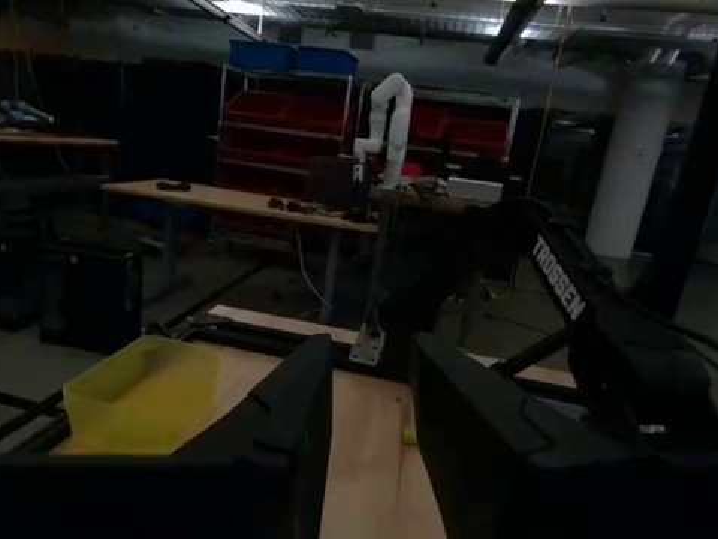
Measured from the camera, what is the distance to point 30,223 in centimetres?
273.7

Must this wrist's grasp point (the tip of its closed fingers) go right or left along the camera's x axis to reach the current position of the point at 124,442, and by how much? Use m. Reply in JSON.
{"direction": "left", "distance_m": 0.274}

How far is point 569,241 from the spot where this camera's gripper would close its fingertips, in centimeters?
40.1

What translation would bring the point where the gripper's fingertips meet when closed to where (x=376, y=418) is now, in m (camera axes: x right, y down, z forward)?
(0.021, 0.193, 0.585)

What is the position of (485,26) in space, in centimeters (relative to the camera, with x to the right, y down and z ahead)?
(104.9, -203.1, 411.5)

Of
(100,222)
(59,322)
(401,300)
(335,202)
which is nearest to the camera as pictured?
(401,300)

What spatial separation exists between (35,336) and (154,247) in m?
1.301

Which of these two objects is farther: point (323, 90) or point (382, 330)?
point (323, 90)

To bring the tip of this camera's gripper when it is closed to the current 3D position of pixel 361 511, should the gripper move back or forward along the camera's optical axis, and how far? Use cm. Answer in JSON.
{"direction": "forward", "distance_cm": 40.4}

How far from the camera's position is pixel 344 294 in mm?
3261

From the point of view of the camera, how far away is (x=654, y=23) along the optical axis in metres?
3.842

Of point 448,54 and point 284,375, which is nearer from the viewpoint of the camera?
point 284,375

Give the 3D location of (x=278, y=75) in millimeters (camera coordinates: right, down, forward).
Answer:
(-630, -1514, 3755)

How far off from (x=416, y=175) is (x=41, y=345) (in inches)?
89.52

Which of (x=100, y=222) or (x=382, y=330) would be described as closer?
(x=382, y=330)

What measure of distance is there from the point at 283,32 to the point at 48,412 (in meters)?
3.859

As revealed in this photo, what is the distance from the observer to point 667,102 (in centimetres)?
451.8

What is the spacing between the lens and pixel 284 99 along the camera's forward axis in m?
3.765

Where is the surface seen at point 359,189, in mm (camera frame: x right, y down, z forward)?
(-1, -460, 2804)

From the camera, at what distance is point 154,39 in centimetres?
430.4

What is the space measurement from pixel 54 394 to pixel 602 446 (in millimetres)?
2440

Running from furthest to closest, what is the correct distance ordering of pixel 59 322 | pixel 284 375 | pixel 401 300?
pixel 59 322, pixel 401 300, pixel 284 375

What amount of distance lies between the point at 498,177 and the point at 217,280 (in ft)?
6.878

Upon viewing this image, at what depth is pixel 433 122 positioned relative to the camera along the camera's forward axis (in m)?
3.720

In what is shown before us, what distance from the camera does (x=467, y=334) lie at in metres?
2.957

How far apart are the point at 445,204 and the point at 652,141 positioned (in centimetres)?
318.9

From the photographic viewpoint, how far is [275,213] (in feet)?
9.142
